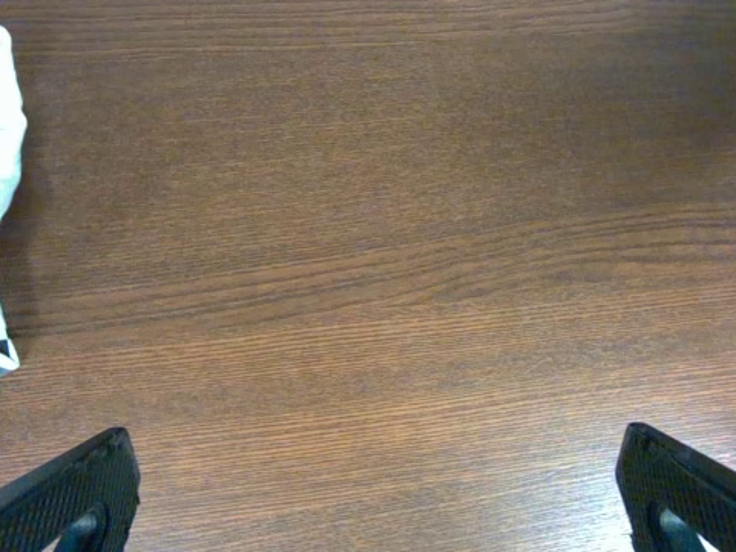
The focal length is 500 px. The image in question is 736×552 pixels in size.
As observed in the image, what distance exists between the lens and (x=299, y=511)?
0.860 feet

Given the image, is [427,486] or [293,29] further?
[293,29]

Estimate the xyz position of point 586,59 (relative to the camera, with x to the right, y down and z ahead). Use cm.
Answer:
(14.6, -14.5, 32.8)

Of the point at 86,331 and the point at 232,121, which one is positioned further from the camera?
the point at 232,121

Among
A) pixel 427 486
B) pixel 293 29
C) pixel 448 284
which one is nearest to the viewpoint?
pixel 427 486

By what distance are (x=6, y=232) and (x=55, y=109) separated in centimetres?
7.9

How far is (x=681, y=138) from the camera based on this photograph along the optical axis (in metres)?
0.319

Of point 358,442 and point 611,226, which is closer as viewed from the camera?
point 358,442

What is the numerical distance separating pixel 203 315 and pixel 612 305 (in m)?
0.239

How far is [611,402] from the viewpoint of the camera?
0.282 metres

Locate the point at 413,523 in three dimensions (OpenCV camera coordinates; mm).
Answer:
(24, 132, 263)

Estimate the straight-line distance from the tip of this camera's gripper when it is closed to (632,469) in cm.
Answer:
4.7

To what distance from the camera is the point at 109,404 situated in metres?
0.268

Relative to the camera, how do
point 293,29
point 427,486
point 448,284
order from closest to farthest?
point 427,486, point 448,284, point 293,29

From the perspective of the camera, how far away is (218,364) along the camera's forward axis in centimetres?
27.6

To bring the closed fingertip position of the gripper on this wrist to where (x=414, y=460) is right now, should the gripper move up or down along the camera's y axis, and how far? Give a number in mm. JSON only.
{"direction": "down", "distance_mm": 67}

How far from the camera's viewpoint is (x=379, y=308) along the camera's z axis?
0.287 m

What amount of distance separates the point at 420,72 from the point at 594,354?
0.673ft

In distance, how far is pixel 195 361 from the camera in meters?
0.275

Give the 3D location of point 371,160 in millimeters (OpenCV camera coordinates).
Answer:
(3, -71, 305)

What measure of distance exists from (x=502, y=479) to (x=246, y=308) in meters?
0.171

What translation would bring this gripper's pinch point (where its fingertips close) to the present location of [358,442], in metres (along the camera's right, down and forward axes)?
(-0.007, 0.057, 0.176)

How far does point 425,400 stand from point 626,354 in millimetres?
123

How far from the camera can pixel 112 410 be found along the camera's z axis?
0.268 m

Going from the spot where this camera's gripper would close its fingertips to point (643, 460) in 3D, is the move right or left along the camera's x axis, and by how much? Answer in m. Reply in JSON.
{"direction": "right", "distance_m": 0.047}

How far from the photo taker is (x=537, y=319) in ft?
0.951

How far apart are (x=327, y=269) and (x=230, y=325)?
63 millimetres
